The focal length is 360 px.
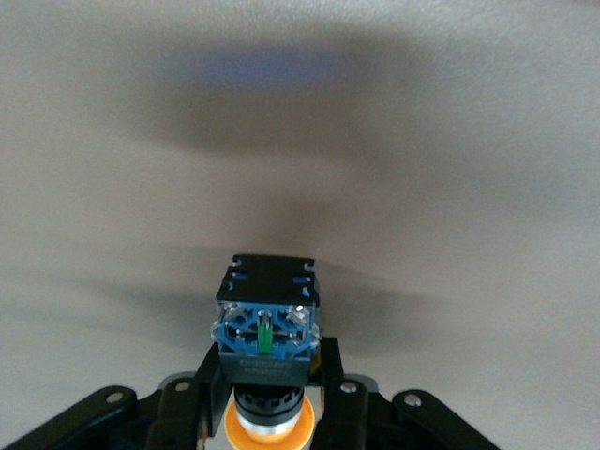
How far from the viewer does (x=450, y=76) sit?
110 millimetres

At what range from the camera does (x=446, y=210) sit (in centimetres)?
12.9

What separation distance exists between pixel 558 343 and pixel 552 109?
100 mm

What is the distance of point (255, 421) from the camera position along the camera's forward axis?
14.0 cm

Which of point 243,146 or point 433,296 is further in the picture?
point 433,296

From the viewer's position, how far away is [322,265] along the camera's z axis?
14.3 centimetres

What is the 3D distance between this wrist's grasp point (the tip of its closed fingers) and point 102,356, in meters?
0.086

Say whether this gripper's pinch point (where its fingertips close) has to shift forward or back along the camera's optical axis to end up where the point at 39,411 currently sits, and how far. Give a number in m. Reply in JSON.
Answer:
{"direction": "forward", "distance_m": 0.031}

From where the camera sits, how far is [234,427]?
0.492ft

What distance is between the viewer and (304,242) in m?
0.139

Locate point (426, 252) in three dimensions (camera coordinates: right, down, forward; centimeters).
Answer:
(4.7, 1.0, 13.8)

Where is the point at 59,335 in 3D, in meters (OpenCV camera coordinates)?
(-0.114, 0.051, 0.169)

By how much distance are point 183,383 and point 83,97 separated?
0.329 ft

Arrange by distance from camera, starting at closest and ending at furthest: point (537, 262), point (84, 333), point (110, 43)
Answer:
point (110, 43)
point (537, 262)
point (84, 333)

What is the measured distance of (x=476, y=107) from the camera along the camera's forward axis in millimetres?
113

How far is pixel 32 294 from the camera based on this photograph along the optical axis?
0.159 m

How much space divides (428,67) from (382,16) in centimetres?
2.0

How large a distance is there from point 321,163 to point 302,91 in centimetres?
2.4

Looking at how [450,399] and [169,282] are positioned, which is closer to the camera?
[169,282]

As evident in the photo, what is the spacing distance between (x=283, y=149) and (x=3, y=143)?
0.330ft

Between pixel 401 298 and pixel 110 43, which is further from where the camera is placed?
pixel 401 298

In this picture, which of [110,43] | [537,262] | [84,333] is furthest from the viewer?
[84,333]

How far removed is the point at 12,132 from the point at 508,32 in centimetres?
16.5

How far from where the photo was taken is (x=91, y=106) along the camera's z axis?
12.1 cm

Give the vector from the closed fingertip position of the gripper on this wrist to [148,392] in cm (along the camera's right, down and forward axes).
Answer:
(-6.7, 2.4, 1.9)

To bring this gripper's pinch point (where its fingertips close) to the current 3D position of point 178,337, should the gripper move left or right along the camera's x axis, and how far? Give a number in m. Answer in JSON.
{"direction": "left", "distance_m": 0.046}

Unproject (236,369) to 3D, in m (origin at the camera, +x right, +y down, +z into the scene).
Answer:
(-0.024, 0.052, 0.131)
